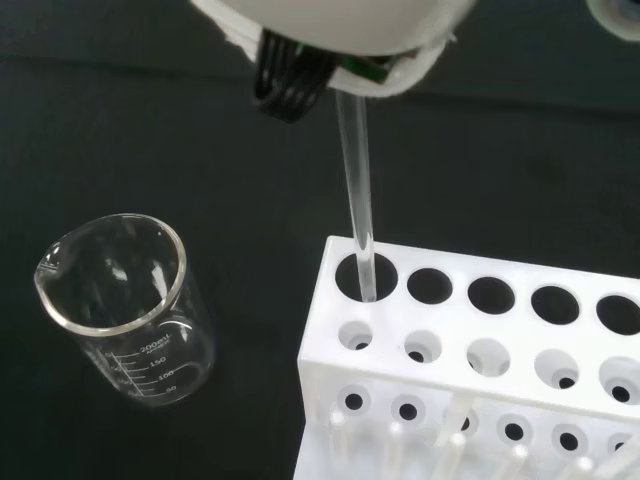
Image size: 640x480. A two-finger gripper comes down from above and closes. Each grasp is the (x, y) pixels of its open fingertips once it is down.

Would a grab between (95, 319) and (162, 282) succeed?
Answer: No

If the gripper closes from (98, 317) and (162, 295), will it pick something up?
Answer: No

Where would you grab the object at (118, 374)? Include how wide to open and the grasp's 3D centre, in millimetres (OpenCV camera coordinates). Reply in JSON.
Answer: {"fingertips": [[42, 346], [208, 258]], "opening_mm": 90, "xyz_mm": [-99, 31, 313]}

